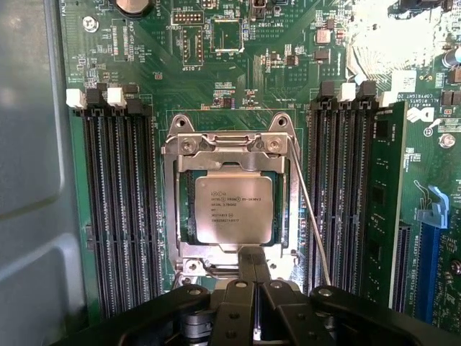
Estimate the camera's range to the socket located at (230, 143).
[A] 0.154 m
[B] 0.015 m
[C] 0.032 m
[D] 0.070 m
A
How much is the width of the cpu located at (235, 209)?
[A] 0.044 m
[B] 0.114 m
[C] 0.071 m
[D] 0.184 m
A
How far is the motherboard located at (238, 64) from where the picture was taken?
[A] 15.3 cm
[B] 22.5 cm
A
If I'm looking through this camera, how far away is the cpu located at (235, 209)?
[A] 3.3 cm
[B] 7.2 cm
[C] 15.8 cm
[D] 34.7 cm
C
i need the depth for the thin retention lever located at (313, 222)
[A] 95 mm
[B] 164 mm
B
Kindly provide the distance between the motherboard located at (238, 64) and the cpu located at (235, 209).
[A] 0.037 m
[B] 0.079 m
B
